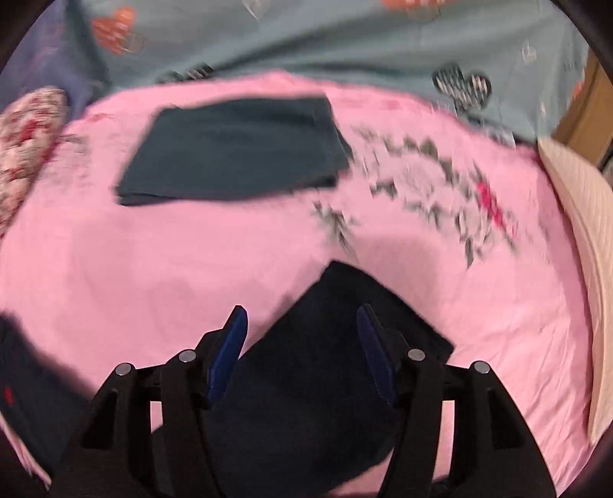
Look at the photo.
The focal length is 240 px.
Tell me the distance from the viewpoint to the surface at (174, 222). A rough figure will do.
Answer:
205 mm
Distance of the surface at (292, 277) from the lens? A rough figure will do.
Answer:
188 mm
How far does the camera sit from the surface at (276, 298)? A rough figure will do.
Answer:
179 mm
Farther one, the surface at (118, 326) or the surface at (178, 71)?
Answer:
the surface at (178, 71)
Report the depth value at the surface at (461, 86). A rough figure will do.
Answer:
305 mm
